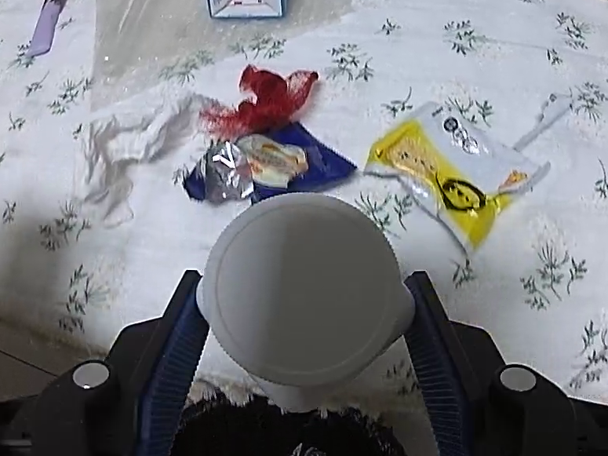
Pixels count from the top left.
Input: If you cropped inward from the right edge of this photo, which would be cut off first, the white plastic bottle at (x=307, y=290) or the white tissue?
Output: The white plastic bottle.
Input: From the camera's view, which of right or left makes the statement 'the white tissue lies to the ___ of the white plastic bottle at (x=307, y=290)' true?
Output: Left.
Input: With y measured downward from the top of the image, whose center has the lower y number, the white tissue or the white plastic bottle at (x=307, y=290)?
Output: The white tissue.
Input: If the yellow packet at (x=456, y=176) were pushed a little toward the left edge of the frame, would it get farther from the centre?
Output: No.
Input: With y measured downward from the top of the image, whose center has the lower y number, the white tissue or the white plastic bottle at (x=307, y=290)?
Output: The white tissue.
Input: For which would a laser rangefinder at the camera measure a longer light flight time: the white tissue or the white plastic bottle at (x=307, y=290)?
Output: The white tissue.
